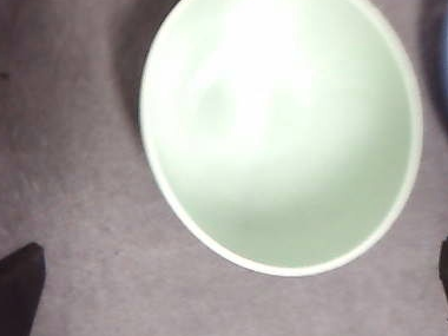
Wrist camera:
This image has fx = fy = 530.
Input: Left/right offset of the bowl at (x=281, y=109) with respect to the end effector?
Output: Right: 0.018 metres.
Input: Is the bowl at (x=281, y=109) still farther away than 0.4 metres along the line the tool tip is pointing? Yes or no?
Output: No.
